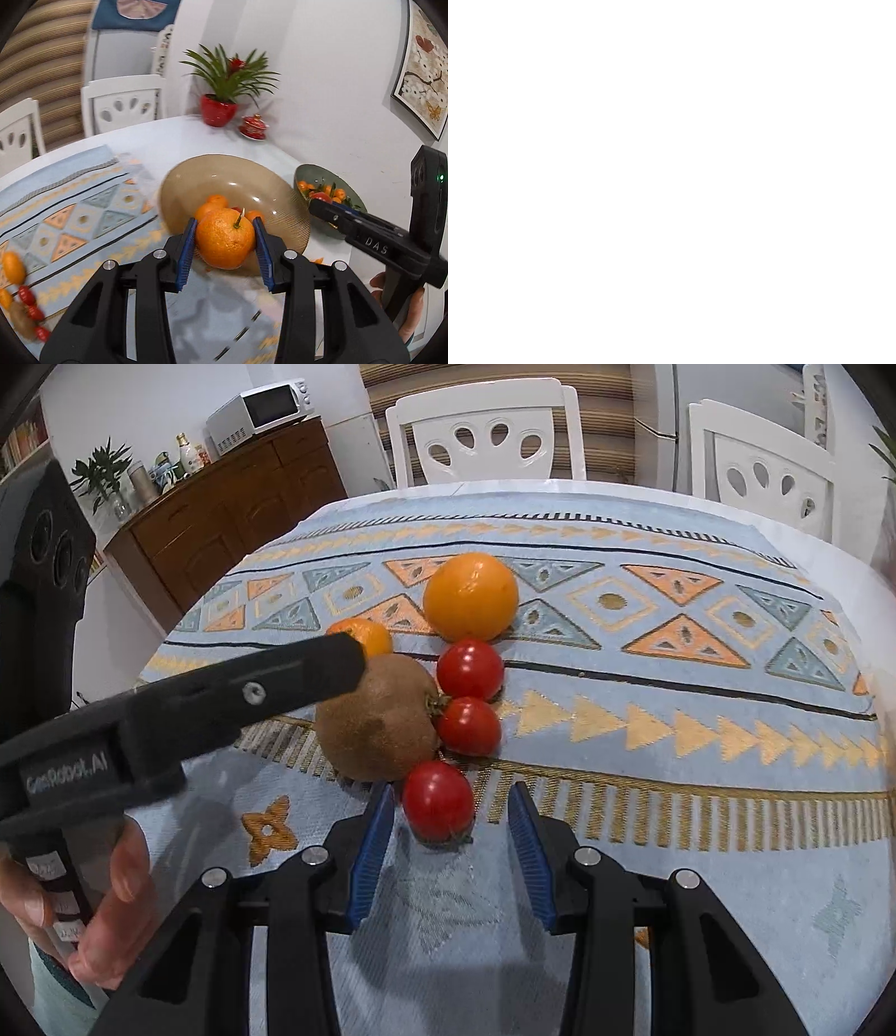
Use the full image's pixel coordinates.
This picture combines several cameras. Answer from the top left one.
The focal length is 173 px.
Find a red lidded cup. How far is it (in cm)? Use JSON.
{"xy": [253, 126], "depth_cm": 61.8}
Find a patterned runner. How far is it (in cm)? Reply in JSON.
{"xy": [84, 202], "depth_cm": 24.6}
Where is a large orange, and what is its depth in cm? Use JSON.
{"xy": [224, 238], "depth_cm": 9.5}
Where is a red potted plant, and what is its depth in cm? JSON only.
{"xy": [219, 112], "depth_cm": 62.6}
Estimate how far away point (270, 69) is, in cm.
58.4
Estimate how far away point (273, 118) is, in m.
0.664
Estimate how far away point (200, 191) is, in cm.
35.0
